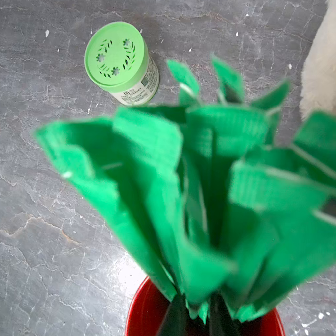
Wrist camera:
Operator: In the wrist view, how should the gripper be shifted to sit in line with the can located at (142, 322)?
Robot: 1.5 in to the left, 2.1 in down
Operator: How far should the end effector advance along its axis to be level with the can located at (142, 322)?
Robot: 1.0 in
